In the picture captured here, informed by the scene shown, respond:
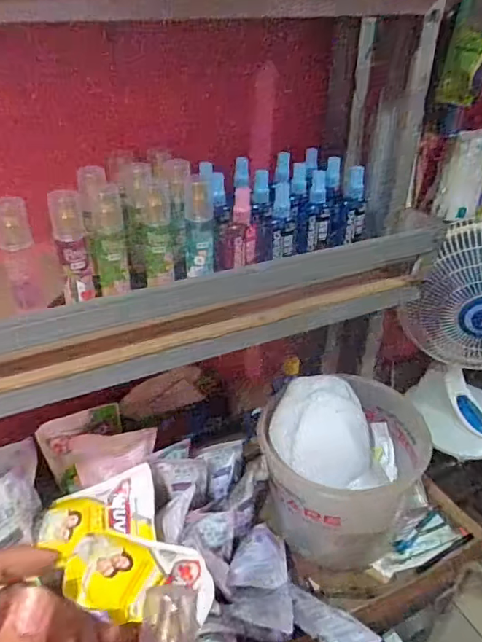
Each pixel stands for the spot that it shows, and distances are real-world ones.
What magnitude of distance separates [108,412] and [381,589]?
1.687ft

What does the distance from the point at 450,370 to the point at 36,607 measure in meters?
1.14

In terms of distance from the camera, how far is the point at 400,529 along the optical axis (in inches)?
33.43

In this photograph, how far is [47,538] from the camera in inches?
31.67

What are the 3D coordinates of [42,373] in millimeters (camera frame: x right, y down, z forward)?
(-229, 60, 594)

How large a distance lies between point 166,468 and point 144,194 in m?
0.46

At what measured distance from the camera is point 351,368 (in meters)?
0.97

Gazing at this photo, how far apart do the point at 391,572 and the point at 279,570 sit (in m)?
0.19

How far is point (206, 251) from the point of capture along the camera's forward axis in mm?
645

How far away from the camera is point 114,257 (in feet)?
2.00

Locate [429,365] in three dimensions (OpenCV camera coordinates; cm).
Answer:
(43.2, 10.1, 117.1)

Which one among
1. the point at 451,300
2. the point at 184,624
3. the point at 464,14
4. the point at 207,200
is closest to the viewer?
the point at 184,624

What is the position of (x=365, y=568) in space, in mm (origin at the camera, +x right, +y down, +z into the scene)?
(199, 396, 821)

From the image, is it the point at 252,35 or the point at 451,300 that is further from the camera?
the point at 451,300

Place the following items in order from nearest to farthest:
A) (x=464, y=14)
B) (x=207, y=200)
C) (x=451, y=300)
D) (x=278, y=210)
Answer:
(x=207, y=200), (x=278, y=210), (x=464, y=14), (x=451, y=300)

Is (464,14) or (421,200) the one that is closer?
(464,14)

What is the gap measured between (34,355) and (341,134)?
1.951 ft

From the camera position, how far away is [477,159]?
1.01m

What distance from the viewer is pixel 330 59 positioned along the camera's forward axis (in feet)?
2.56

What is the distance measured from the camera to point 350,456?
31.02 inches

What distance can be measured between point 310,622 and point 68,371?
0.46 meters

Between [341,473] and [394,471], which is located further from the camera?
[394,471]

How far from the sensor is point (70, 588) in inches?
28.04
